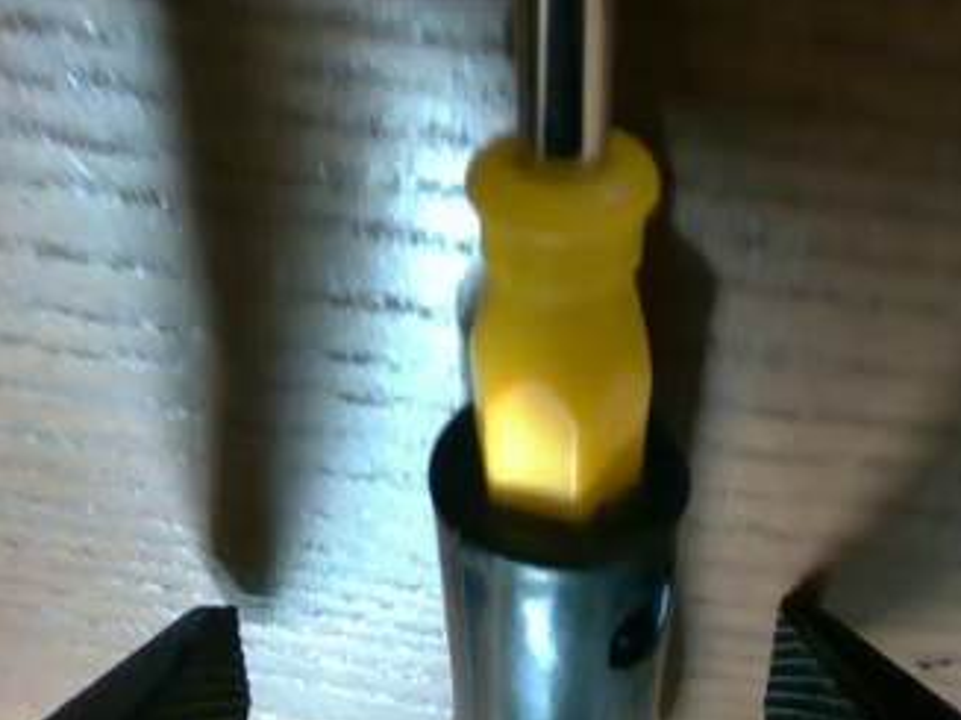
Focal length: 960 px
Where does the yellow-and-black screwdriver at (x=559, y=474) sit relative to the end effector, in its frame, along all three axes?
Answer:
Head 0.2 inches right, 1.4 inches up and 0.7 inches back.
